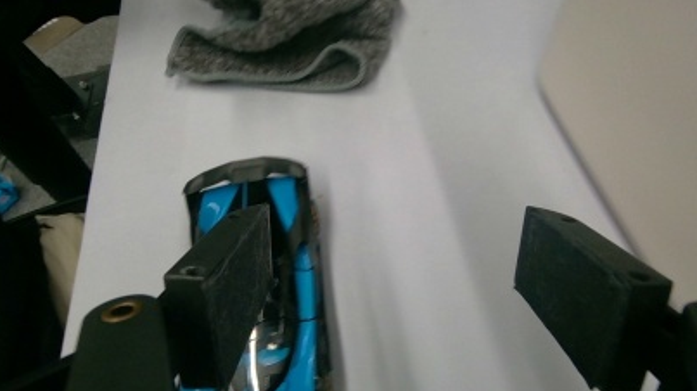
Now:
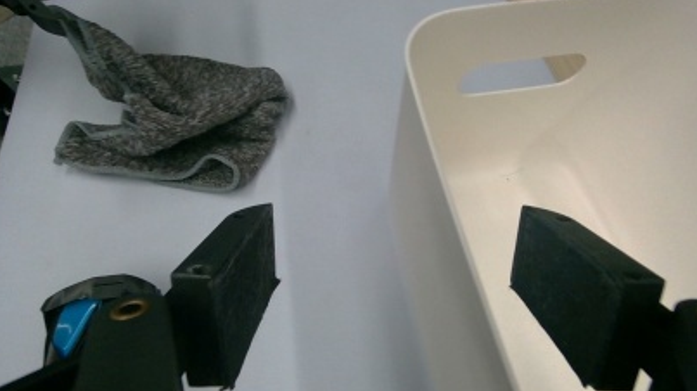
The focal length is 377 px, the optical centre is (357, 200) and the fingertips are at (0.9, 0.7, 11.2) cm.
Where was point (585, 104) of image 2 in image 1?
out of view
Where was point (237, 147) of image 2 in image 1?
[358, 41]
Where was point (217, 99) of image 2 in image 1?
out of view
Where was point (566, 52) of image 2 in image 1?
out of view
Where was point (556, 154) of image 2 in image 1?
out of view
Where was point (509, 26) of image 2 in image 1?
out of view
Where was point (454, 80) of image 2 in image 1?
out of view
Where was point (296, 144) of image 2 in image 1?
[414, 44]
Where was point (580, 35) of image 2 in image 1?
out of view
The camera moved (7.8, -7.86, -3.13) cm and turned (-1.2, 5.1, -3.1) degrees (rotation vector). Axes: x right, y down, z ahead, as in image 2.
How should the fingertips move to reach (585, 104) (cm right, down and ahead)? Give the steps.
Match in image 1: out of view, so can't triangulate
Estimated depth ≈ 27.0 cm
Right of the camera ≈ 16.5 cm
Down from the camera ≈ -6.9 cm
Offset = (right, down, depth) - fingertips = (16.5, -6.9, 27.0) - (0.9, 0.7, 11.2) = (15.6, -7.6, 15.8) cm
Between the fingers? no
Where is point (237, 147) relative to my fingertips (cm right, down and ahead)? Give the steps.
Match in image 1: (358, 41)
Lens distortion: small
Without the rotation = (358, 41) rotated by (1.2, -5.1, 3.1) degrees = (333, 31)
Parallax in y = 31 - 147 = -116 px
Pixels from centre = 31 - 200 = -169 px
Depth = (focal length * move down - pixels from centre * move ahead) / parallax = (377 * (-7.86) - (-169) * (-3.13)) / (-116) = (-2963.22 - 528.97) / (-116) = -3492.19 / (-116) = 30.1 cm
Right of the camera = (x - centre x) * depth / focal length = (237 - 357) * 30.1 / 377 = -9.6 cm
Down from the camera = (y - centre y) * depth / focal length = (147 - 200) * 30.1 / 377 = -4.2 cm
Offset = (right, down, depth) - fingertips = (-9.6, -4.2, 30.1) - (0.9, 0.7, 11.2) = (-10.5, -4.9, 18.9) cm
Between the fingers? no
